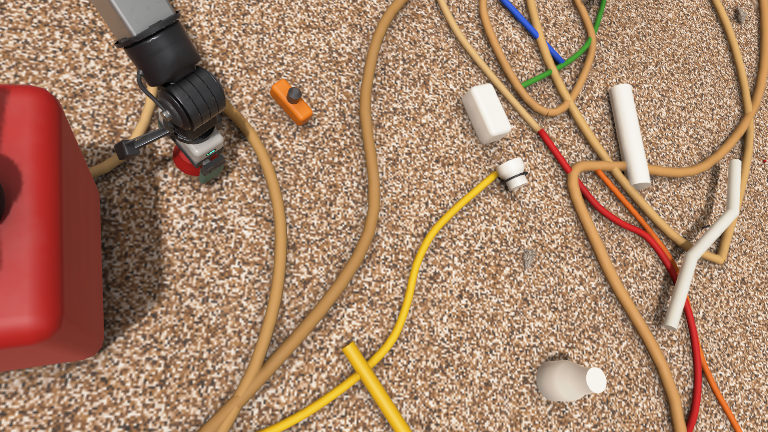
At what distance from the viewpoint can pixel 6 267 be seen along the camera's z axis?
502mm

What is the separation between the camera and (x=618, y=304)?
116.4 centimetres

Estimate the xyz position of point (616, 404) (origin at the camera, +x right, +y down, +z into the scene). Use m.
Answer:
(0.477, 0.387, 1.087)

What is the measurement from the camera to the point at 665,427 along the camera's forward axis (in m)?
1.111

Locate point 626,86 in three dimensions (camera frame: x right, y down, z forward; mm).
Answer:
(597, -319, 1303)

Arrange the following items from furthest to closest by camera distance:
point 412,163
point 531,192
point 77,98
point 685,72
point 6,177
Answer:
point 685,72 > point 531,192 > point 412,163 > point 77,98 > point 6,177

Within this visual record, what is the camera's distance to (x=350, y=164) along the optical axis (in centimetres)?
104.0

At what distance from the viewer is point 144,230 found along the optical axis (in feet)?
2.872

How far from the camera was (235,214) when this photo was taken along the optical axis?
0.934m

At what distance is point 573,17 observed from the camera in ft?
4.551

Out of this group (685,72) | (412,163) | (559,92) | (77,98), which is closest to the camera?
(77,98)

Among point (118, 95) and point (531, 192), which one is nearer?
point (118, 95)

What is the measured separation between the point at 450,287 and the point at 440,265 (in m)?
0.047

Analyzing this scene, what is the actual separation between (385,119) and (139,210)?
0.501 metres

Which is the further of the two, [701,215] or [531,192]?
[701,215]

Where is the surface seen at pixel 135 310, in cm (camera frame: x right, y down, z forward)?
(-39.2, 14.9, 83.6)

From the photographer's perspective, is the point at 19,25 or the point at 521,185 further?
the point at 521,185

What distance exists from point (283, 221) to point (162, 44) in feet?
1.213

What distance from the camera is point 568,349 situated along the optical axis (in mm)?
1086

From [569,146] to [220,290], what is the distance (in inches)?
33.44

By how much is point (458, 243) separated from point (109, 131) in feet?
2.202

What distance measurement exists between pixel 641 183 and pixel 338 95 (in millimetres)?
731

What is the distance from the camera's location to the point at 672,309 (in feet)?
3.760
